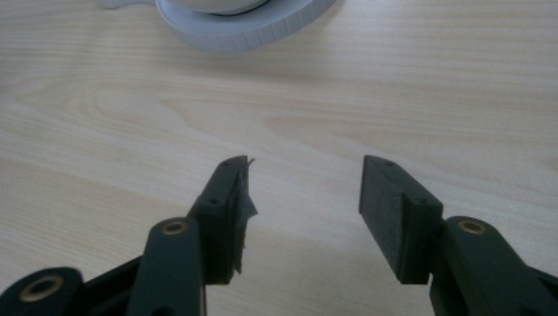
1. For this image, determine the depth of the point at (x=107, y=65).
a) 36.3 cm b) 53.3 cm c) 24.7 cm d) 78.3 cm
c)
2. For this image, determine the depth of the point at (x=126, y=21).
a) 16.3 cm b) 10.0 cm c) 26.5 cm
c)
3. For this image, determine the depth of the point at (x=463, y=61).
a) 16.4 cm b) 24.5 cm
a)
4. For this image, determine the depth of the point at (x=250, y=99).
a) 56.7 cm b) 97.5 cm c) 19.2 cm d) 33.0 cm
c)
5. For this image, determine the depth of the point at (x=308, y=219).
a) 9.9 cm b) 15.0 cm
b)
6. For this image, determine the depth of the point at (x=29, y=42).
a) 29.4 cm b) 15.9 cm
a)
